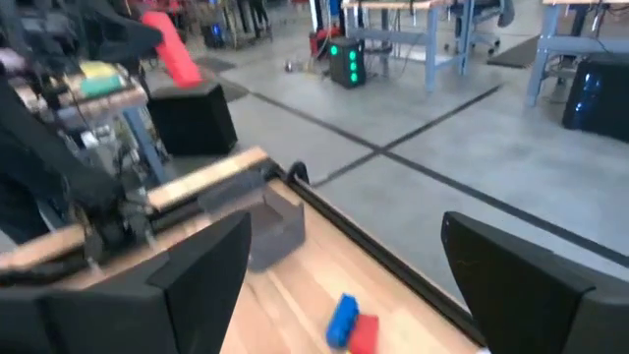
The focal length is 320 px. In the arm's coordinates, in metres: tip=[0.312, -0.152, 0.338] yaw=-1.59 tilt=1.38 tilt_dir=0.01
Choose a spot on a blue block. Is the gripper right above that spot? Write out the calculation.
Blue block: at (346, 313)
Spot straight below the gripper: below the image
Offset right in the image ≈ -0.012 m
Offset up in the image ≈ 0.180 m
Image right, in the arm's axes = (cos(yaw), sin(yaw)) = (cos(-1.59), sin(-1.59)) = (-0.019, -1.000)
Image up, in the arm's axes = (-sin(yaw), cos(yaw)) = (1.000, -0.019)
Move = offset right * image right + offset up * image up = -0.012 * (-0.019, -1.000) + 0.180 * (1.000, -0.019) = (0.180, 0.009) m
Target = tip + move = (0.312, -0.152) + (0.180, 0.009) = (0.492, -0.143) m
Distance to move = sqrt(0.180^2 + 0.009^2) = 0.180 m
Lined up (within 0.02 m)? 0.180 >= 0.02, so no
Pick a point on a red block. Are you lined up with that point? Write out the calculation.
Red block: at (364, 337)
Spot straight below the gripper: below the image
Offset right in the image ≈ 0.007 m
Offset up in the image ≈ 0.152 m
Image right, in the arm's axes = (cos(yaw), sin(yaw)) = (cos(-1.59), sin(-1.59)) = (-0.019, -1.000)
Image up, in the arm's axes = (-sin(yaw), cos(yaw)) = (1.000, -0.019)
Move = offset right * image right + offset up * image up = 0.007 * (-0.019, -1.000) + 0.152 * (1.000, -0.019) = (0.152, -0.010) m
Target = tip + move = (0.312, -0.152) + (0.152, -0.010) = (0.464, -0.162) m
Distance to move = sqrt(0.152^2 + (-0.010)^2) = 0.152 m
Lined up (within 0.02 m)? 0.152 >= 0.02, so no
